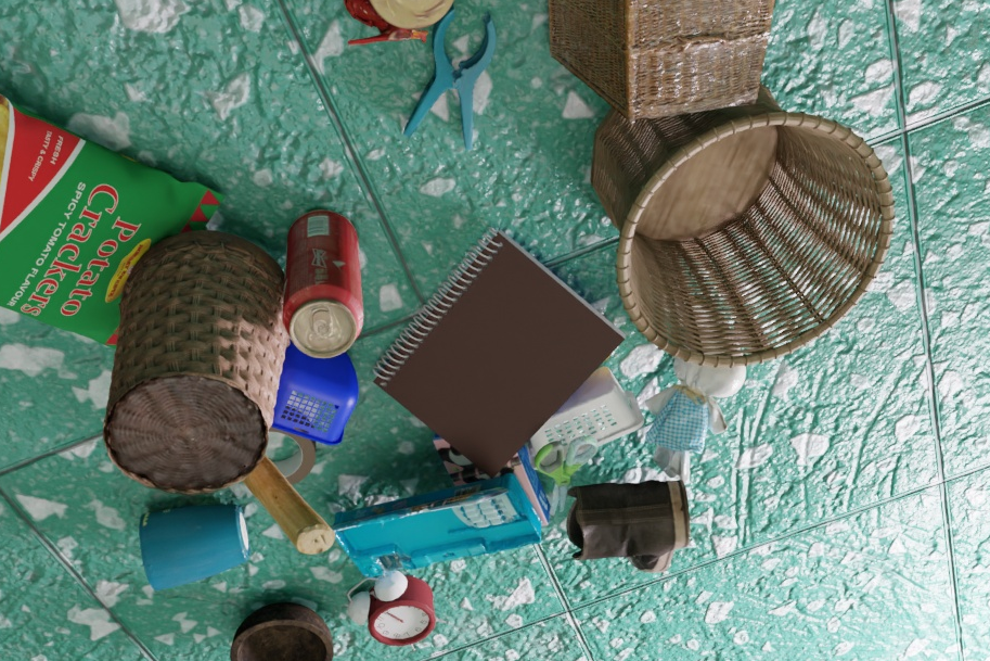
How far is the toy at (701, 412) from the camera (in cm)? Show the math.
Edge pixels: (743, 364), (667, 475)
Actual size: about 14.1 cm
Size in the image = sqrt((743 - 667)^2 + (475 - 364)^2) = 135 px
Focal length: about 990 px
Depth = focal length * actual size / size in the image = 990 * 14.1 / 135 = 103.4 cm
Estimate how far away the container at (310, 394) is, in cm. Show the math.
Edge pixels: (343, 354), (327, 444)
Actual size: about 9.0 cm
Size in the image = sqrt((343 - 327)^2 + (444 - 354)^2) = 91 px
Depth = focal length * actual size / size in the image = 990 * 9.0 / 91 = 97.9 cm
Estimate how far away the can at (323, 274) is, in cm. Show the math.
Edge pixels: (323, 210), (323, 357)
Actual size: about 13.0 cm
Size in the image = 357 - 210 = 147 px
Depth = focal length * actual size / size in the image = 990 * 13.0 / 147 = 87.6 cm
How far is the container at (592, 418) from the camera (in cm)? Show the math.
Edge pixels: (532, 459), (615, 376)
Actual size: about 12.5 cm
Size in the image = sqrt((615 - 532)^2 + (459 - 376)^2) = 117 px
Depth = focal length * actual size / size in the image = 990 * 12.5 / 117 = 105.8 cm
